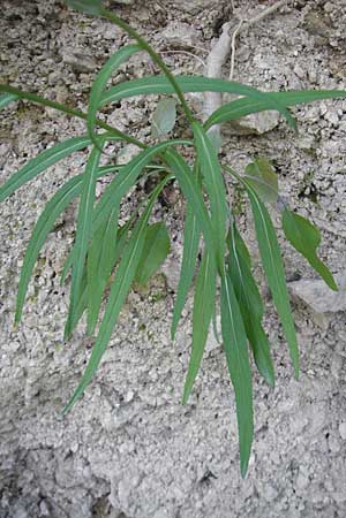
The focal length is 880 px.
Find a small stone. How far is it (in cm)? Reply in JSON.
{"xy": [79, 61], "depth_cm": 52.9}
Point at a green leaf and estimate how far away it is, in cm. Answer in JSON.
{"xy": [117, 296], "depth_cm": 44.6}
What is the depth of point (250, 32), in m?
0.535
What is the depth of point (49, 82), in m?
0.532
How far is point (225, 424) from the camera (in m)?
0.538
